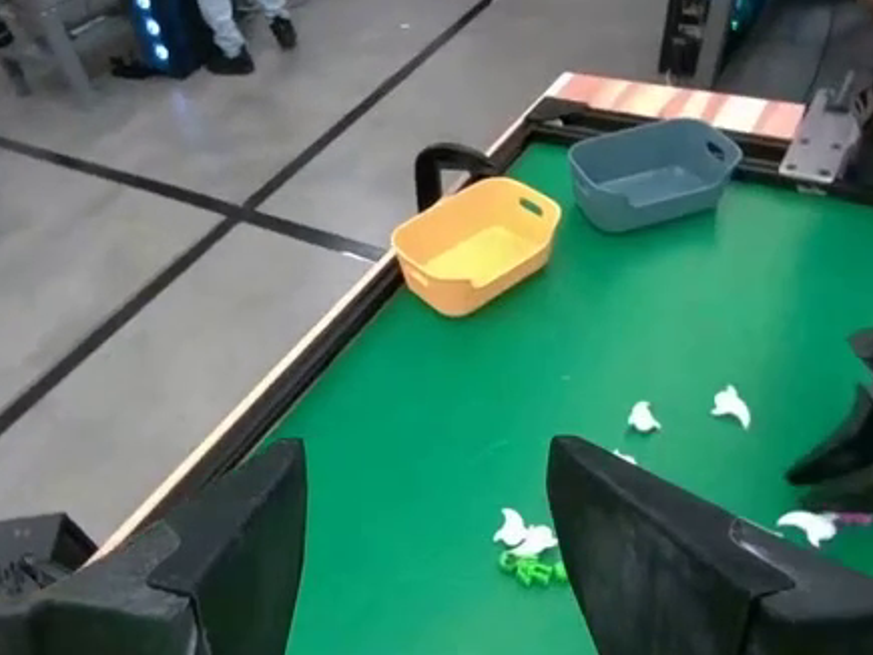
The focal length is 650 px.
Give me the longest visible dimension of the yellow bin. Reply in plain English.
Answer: Along its longest axis, the yellow bin measures 174 millimetres.
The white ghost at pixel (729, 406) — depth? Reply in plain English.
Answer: The range from the camera to the white ghost at pixel (729, 406) is 527 millimetres.
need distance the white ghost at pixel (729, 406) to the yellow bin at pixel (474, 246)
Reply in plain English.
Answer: In the real scene, the white ghost at pixel (729, 406) and the yellow bin at pixel (474, 246) are separated by 297 millimetres, point to point.
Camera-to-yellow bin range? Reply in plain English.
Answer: The picture puts the yellow bin at a depth of 701 millimetres.
